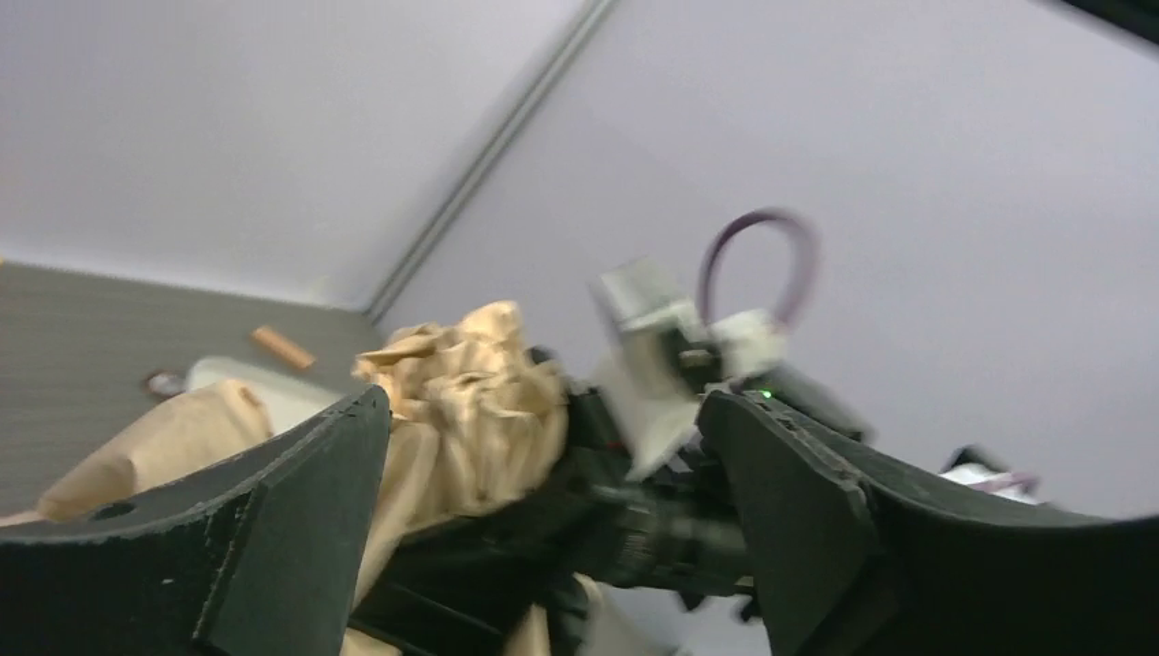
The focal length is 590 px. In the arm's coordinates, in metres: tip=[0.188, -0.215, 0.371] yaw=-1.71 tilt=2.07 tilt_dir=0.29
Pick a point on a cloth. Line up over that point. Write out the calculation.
Cloth: at (476, 399)
Spot straight below the gripper: below the image
Offset right in the image ≈ -0.015 m
Offset up in the image ≈ 0.041 m
Image right, in the arm's axes = (cos(yaw), sin(yaw)) = (cos(-1.71), sin(-1.71)) = (-0.139, -0.990)
Image up, in the arm's axes = (-sin(yaw), cos(yaw)) = (0.990, -0.139)
Move = offset right × image right + offset up × image up = -0.015 × (-0.139, -0.990) + 0.041 × (0.990, -0.139) = (0.043, 0.009) m
New position = tip + move = (0.188, -0.215) + (0.043, 0.009) = (0.231, -0.206) m
Length of the move = √(0.043² + 0.009²) = 0.044 m
Already lined up (within 0.02 m)? 0.044 ≥ 0.02, so no
